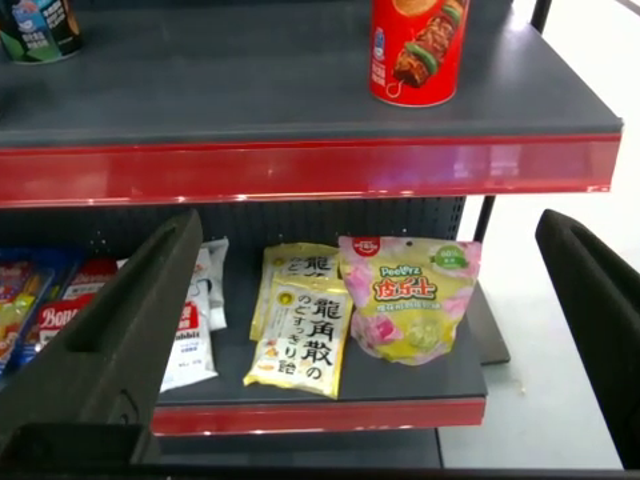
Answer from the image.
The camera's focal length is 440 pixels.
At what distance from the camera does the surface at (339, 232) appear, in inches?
30.6 inches
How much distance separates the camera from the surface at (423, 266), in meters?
0.540 meters
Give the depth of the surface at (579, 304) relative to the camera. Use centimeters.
10.2 centimeters
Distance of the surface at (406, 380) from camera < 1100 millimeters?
Yes
